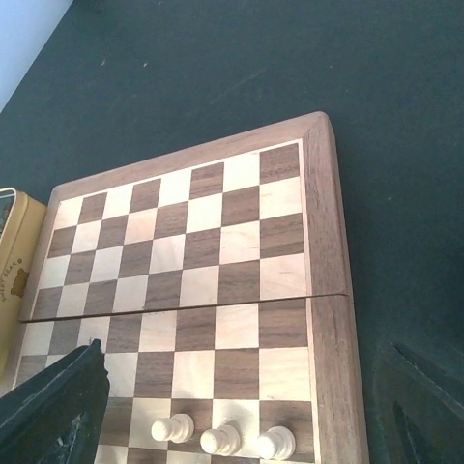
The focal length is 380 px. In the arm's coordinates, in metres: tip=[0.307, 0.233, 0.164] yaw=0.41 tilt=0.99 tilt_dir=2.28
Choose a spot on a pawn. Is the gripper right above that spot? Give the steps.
Pawn: pixel (176, 429)
Where the gripper would land: (338, 397)
Error right in the image ≈ -0.092 m
Error up in the image ≈ -0.016 m
Image right, in the arm's axes = (cos(yaw), sin(yaw)) = (cos(0.41), sin(0.41)) = (0.917, 0.399)
Image up, in the arm's axes = (-sin(yaw), cos(yaw)) = (-0.399, 0.917)
Move = error right × image right + error up × image up = -0.092 × (0.917, 0.399) + (-0.016) × (-0.399, 0.917) = (-0.078, -0.051) m
New position = tip + move = (0.307, 0.233) + (-0.078, -0.051) = (0.229, 0.182) m
Distance to move = √((-0.078)² + (-0.051)²) = 0.093 m
Lined up (within 0.02 m)? 0.093 ≥ 0.02, so no
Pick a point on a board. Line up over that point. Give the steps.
Board: pixel (197, 258)
Where the gripper would land: (338, 397)
Error right in the image ≈ -0.090 m
Error up in the image ≈ 0.097 m
Image right, in the arm's axes = (cos(yaw), sin(yaw)) = (cos(0.41), sin(0.41)) = (0.917, 0.399)
Image up, in the arm's axes = (-sin(yaw), cos(yaw)) = (-0.399, 0.917)
Move = error right × image right + error up × image up = -0.090 × (0.917, 0.399) + 0.097 × (-0.399, 0.917) = (-0.121, 0.053) m
New position = tip + move = (0.307, 0.233) + (-0.121, 0.053) = (0.186, 0.286) m
Distance to move = √((-0.121)² + 0.053²) = 0.132 m
Lined up before moving (within 0.02 m)? 0.132 ≥ 0.02, so no
